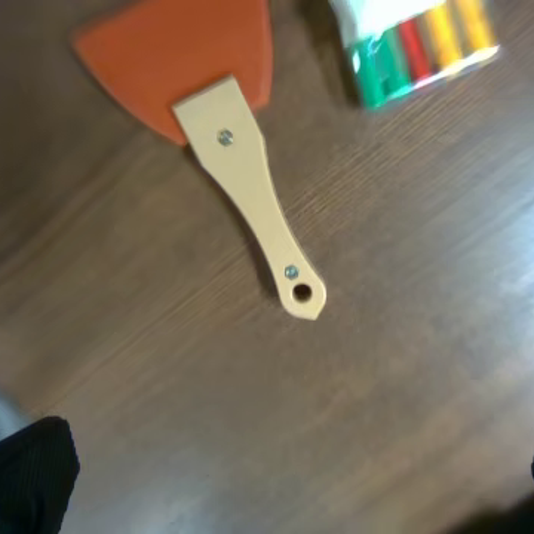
Suppose a hand presses on the camera-view right side of the orange blade and shoves it sideways; will the orange blade go toward the gripper or away from the gripper? Format: JSON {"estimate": "away from the gripper"}
If the orange blade switched sides relative to the gripper, would it end up on the camera's left? Format: JSON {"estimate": "no"}
